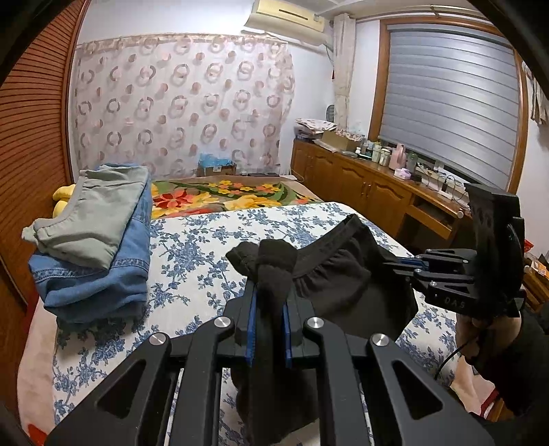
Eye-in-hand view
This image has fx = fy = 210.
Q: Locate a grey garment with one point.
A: (93, 220)
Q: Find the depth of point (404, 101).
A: 1.324 meters
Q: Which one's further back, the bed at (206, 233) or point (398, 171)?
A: point (398, 171)
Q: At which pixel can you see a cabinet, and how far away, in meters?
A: (360, 185), 1.510 meters
